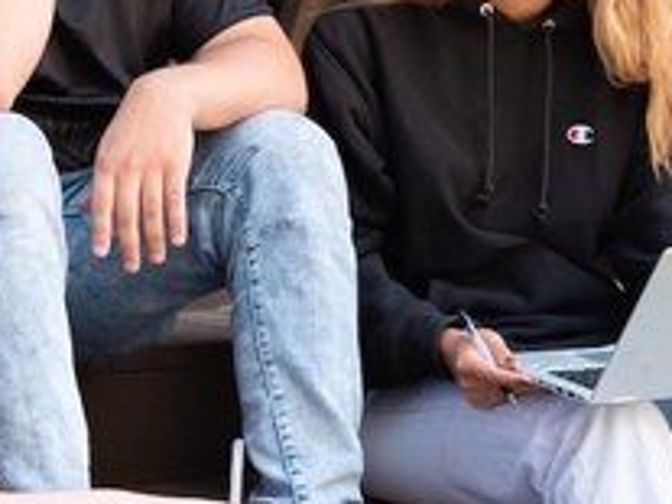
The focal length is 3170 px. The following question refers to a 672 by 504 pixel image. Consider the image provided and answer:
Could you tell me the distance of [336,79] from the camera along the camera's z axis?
4.26 m

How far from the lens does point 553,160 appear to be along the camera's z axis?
4.30m

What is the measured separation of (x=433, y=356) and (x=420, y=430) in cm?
12

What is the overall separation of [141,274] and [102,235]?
216 mm

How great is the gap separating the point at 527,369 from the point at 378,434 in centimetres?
33

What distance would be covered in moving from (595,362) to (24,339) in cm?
84

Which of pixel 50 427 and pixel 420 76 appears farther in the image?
pixel 420 76

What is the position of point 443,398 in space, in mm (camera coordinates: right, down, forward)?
(140, 191, 4146)

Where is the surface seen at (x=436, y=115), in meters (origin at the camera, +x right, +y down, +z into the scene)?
(0.14, -0.18, 4.28)

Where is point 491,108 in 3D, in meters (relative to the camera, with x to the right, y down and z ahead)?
(0.21, -0.19, 4.30)

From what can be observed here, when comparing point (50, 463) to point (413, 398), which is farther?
point (413, 398)

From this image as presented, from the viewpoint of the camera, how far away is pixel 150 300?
160 inches

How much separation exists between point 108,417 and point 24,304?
2.70 feet

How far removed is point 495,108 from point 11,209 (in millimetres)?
961

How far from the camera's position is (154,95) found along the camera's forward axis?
388 centimetres

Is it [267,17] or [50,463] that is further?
[267,17]

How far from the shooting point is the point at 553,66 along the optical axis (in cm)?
433

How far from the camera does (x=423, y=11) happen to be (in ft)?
14.2

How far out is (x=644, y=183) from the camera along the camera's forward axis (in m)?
4.31

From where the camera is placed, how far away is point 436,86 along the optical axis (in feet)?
14.1

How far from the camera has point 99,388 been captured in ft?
14.1
